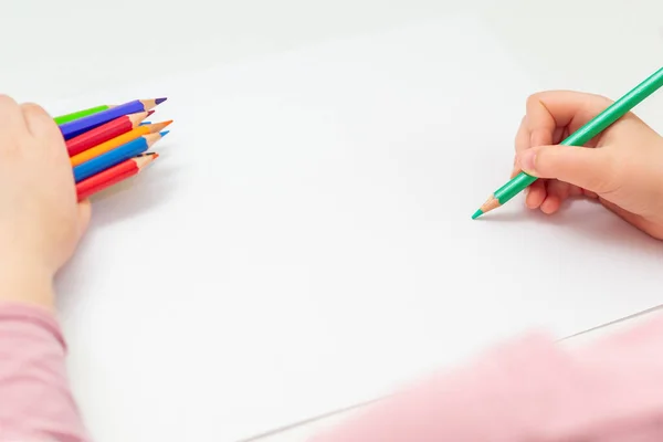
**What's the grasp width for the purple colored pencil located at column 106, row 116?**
My estimate is 6 mm.

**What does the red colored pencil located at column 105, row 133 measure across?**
About 8 mm across.

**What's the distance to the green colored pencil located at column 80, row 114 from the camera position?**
The green colored pencil located at column 80, row 114 sits about 582 mm away.

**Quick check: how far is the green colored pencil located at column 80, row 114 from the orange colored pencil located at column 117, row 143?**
Estimated: 30 mm.

